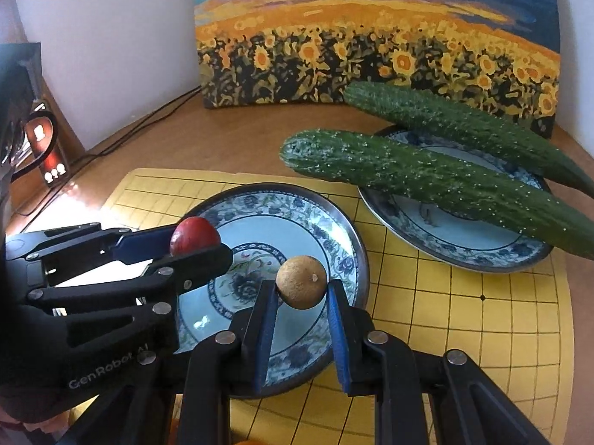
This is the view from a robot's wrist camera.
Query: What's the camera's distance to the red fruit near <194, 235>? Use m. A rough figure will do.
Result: Roughly 0.14 m.
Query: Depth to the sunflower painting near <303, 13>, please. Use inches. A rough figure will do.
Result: Depth: 9 in.
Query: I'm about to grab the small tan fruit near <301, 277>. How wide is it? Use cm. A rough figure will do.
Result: My estimate is 2 cm.
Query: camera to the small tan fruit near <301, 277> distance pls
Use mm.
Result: That's 110 mm.
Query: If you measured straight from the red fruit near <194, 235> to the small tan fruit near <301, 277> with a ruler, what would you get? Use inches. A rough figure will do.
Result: Approximately 3 in.
